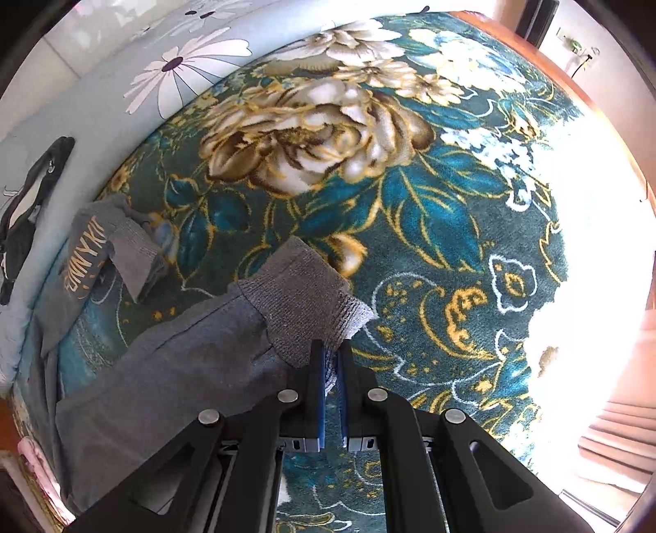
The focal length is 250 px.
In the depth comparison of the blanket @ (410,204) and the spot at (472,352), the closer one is the spot at (472,352).
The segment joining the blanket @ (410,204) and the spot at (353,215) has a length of 46 mm.
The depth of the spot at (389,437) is 59 mm.
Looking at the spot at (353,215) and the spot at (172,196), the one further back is the spot at (172,196).
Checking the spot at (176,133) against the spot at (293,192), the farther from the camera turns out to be the spot at (176,133).
